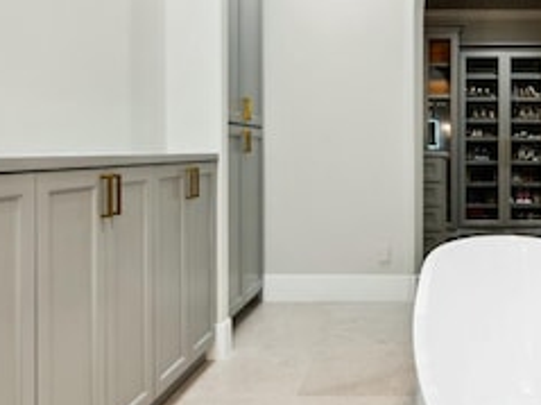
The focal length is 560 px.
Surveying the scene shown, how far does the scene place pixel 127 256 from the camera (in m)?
1.91

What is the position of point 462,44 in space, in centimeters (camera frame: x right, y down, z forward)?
(210, -172, 561)

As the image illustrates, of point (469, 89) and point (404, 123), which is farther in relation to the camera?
point (469, 89)

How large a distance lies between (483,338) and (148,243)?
1208mm

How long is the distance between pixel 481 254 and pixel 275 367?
1.05m

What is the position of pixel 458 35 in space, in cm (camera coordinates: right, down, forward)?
(201, -179, 552)

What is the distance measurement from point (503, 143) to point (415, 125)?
2.69m

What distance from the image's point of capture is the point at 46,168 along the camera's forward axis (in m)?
1.51

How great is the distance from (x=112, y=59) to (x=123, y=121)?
0.25 m

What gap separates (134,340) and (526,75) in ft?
16.6

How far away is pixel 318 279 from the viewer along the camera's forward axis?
12.0 feet

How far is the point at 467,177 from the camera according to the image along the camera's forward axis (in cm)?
572

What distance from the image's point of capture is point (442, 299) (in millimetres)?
1733

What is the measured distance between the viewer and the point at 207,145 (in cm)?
272

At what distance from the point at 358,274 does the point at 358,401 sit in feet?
4.79

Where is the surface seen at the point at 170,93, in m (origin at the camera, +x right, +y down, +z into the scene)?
(-0.42, -0.52, 2.75)

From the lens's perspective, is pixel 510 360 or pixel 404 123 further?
pixel 404 123

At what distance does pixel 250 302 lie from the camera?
3480mm

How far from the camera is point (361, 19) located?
3.41 meters

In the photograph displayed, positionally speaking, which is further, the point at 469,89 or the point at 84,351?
the point at 469,89

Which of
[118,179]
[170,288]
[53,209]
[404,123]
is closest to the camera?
[53,209]

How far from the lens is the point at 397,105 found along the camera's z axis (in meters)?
3.41

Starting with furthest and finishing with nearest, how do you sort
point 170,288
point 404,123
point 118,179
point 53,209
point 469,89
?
point 469,89, point 404,123, point 170,288, point 118,179, point 53,209
